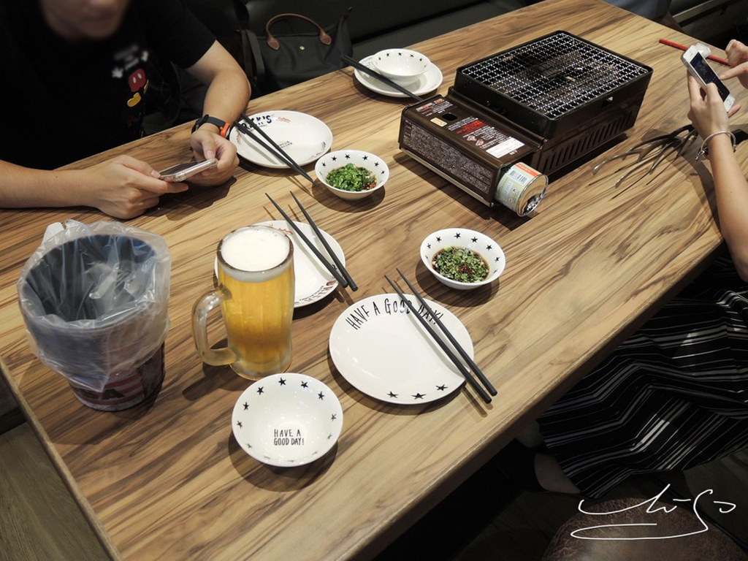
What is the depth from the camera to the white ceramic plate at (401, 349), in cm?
71.8
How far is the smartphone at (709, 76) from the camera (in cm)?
106.2
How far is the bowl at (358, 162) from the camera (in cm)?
92.8
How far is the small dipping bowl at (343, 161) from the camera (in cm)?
92.8
